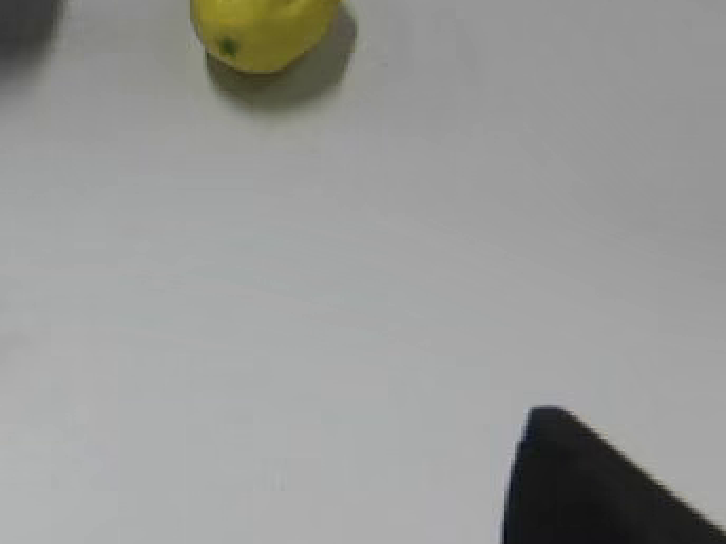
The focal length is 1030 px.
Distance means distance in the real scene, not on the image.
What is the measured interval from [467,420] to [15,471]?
0.464ft

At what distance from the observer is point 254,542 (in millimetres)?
302

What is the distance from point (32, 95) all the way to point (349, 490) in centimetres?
20.1

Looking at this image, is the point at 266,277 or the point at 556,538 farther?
the point at 266,277

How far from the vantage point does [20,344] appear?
33.4 centimetres

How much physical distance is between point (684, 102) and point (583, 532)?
0.346 m

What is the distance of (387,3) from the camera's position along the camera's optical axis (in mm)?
439

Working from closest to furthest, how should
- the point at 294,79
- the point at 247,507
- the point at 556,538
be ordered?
the point at 556,538 → the point at 247,507 → the point at 294,79

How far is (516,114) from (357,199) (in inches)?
2.96

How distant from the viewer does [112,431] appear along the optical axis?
0.319m

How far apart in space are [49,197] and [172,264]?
5.5 centimetres

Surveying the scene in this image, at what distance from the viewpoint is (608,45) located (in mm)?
435

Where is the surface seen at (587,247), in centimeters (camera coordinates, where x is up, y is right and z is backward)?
(0.8, 7.8, -37.5)

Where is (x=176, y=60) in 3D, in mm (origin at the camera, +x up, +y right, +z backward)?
(85, -75, -412)

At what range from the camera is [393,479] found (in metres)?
0.318

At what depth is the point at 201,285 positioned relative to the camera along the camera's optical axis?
353mm

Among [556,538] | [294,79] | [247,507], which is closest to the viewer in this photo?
[556,538]

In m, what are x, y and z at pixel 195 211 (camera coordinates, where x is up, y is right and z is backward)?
(0.022, -0.061, -0.371)

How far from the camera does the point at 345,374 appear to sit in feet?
1.108

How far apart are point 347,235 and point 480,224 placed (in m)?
0.048

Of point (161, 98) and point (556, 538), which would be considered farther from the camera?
point (161, 98)

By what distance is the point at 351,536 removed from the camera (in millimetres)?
306

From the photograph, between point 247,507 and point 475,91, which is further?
point 475,91
